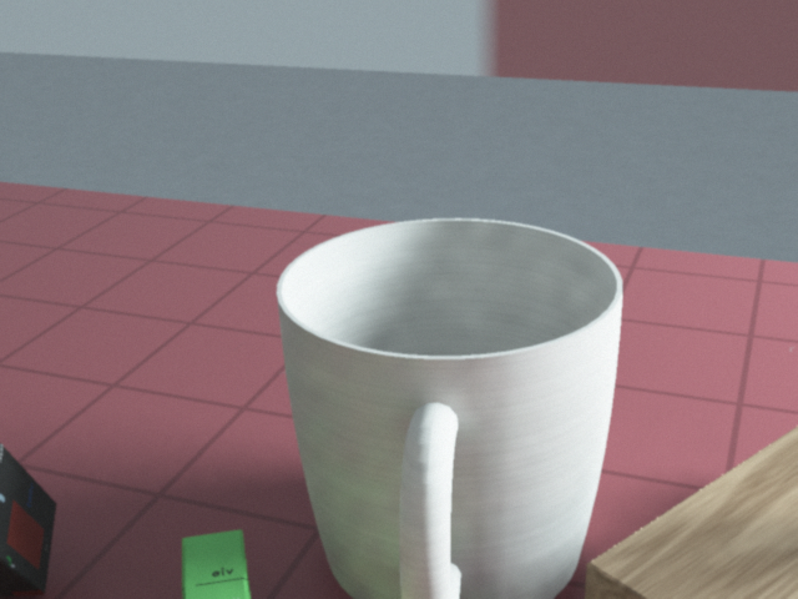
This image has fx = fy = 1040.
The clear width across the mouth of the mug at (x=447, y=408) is 8 centimeters.
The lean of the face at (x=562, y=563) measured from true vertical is 10 degrees.
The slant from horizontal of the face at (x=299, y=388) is 88 degrees.
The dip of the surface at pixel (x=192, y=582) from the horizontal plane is 0 degrees.
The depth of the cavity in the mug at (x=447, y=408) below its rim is 7 centimeters.
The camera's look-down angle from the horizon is 25 degrees.
